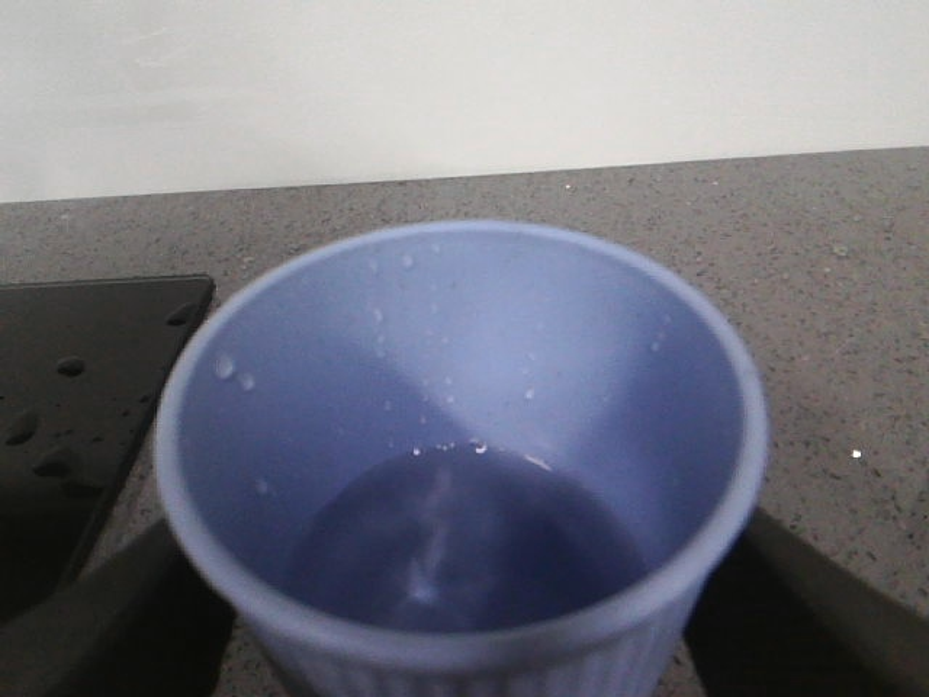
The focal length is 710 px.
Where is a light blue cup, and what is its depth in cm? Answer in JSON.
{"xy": [549, 344], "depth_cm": 14.9}
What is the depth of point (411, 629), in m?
0.133
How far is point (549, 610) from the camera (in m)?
0.135
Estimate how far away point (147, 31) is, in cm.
36.4
